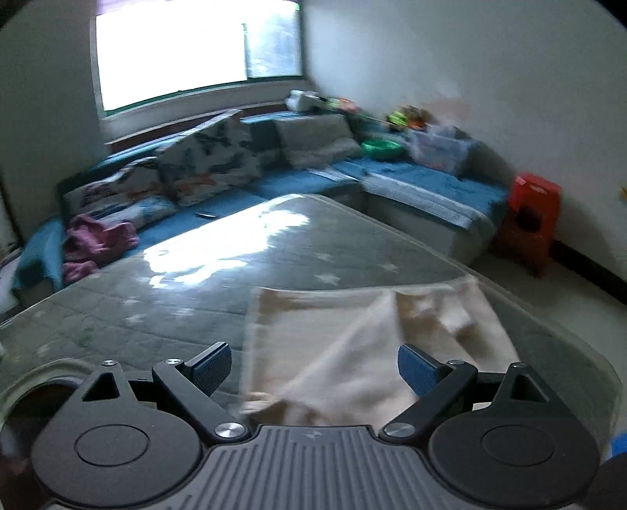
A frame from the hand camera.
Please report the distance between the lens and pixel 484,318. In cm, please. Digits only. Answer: 29.7
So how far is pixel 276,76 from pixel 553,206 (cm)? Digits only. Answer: 258.9
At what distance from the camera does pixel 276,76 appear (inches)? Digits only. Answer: 92.8
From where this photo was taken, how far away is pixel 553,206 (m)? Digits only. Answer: 1.131
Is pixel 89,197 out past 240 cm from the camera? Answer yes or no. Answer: no
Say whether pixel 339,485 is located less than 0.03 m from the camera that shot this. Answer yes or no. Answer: no
